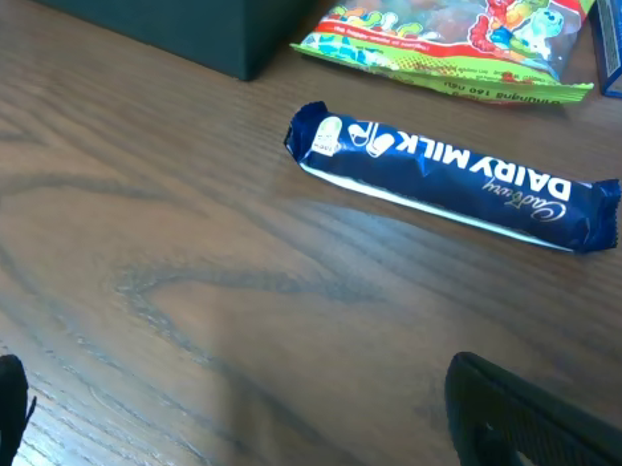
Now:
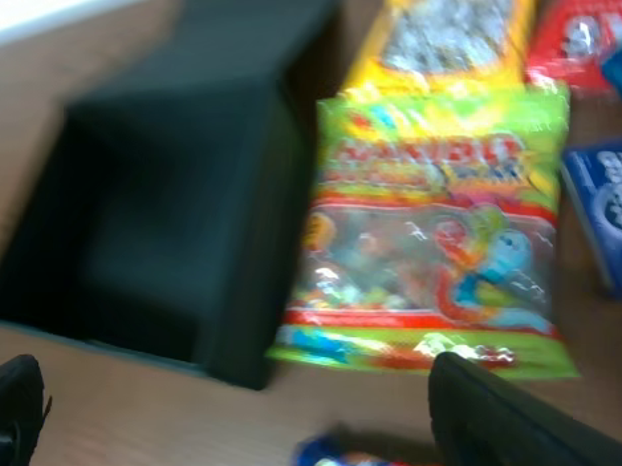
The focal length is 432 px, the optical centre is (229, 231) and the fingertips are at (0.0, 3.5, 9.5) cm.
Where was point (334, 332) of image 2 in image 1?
[365, 45]
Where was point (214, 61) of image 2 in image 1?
out of view
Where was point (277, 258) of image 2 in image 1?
out of view
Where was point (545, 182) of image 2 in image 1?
out of view
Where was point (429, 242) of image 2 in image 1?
[477, 2]
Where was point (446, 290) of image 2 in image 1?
[483, 31]
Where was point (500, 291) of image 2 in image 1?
[529, 48]
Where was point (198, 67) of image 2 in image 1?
out of view
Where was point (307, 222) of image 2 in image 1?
out of view
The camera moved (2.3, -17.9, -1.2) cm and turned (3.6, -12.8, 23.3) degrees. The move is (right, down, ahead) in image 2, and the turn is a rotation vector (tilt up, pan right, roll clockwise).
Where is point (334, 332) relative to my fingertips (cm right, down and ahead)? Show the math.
Match in image 1: (365, 45)
Lens distortion: small
With the camera's turn undone = (365, 45) rotated by (-3.6, 12.8, -23.3) degrees = (384, 3)
Parallax in y = 3 − 332 = -329 px
Pixels from centre = 3 − 231 = -228 px
Depth = (focal length × move down − pixels from centre × move ahead) / parallax = (432 × (-17.9) − (-228) × (-1.2)) / (-329) = (-7732.8 − 273.6) / (-329) = -8006.4 / (-329) = 24.3 cm
Right of the camera = (x − centre x) × depth / focal length = (334 − 229) × 24.3 / 432 = 5.9 cm
Down from the camera = (y − centre y) × depth / focal length = (332 − 231) × 24.3 / 432 = 5.7 cm
Offset = (right, down, depth) − fingertips = (5.9, 5.7, 24.3) − (0.0, 3.5, 9.5) = (5.9, 2.2, 14.8) cm
Between the fingers? no
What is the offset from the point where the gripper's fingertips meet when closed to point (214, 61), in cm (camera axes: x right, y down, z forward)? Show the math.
Match in image 1: out of view, so can't triangulate
Depth ≈ 29.8 cm
Right of the camera = (x − centre x) × depth / focal length = (214 − 229) × 29.8 / 432 = -1.0 cm
Down from the camera = (y − centre y) × depth / focal length = (61 − 231) × 29.8 / 432 = -11.7 cm
Offset = (right, down, depth) − fingertips = (-1.0, -11.7, 29.8) − (0.0, 3.5, 9.5) = (-1.0, -15.2, 20.3) cm
Between the fingers? no
